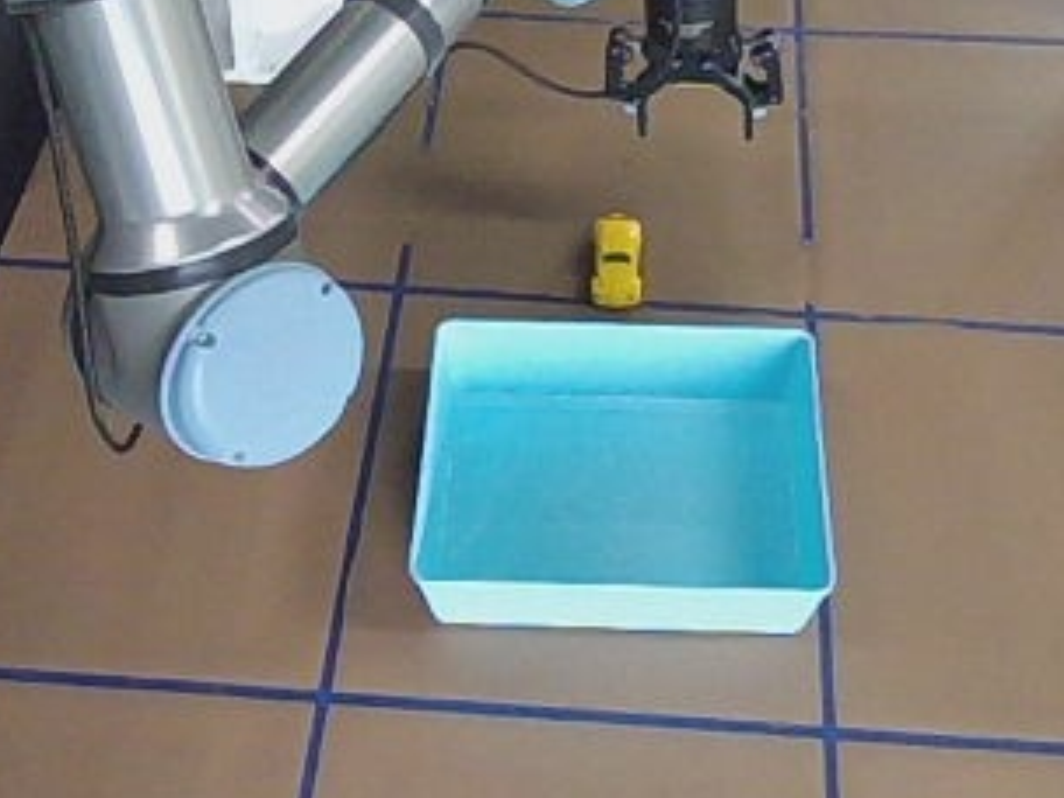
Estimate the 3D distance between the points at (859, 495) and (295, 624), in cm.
49.1
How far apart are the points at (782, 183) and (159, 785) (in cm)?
80.9
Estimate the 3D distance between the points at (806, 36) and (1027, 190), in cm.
30.3
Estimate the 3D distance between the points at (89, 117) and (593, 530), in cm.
58.4
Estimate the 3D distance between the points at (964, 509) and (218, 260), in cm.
71.3
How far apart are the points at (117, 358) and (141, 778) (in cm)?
42.3
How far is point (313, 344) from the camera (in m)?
0.707
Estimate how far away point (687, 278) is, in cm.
126.4
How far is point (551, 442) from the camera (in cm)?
115.1
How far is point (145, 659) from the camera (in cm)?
103.9
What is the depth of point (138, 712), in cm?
101.5
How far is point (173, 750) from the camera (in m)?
1.001
